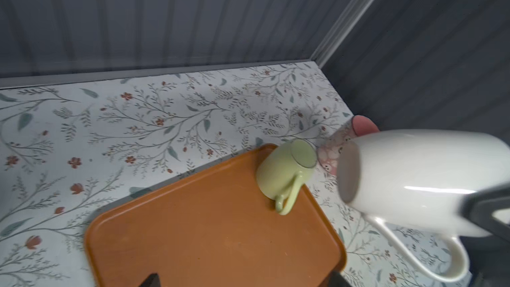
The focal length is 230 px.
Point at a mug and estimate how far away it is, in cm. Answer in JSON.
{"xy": [286, 169], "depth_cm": 37.1}
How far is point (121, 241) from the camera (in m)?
0.309
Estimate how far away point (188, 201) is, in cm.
37.1
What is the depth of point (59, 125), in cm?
35.0
